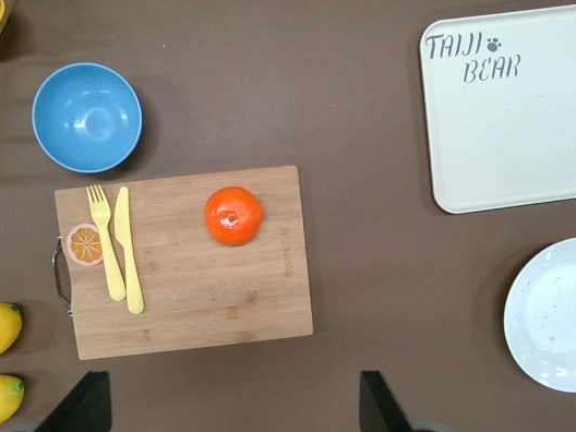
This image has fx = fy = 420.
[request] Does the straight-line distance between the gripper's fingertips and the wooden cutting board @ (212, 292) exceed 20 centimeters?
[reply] yep
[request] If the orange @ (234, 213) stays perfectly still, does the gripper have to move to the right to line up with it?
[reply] nope
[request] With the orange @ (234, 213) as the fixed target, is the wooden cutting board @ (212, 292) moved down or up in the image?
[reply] up
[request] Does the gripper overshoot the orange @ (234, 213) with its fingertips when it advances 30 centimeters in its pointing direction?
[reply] nope
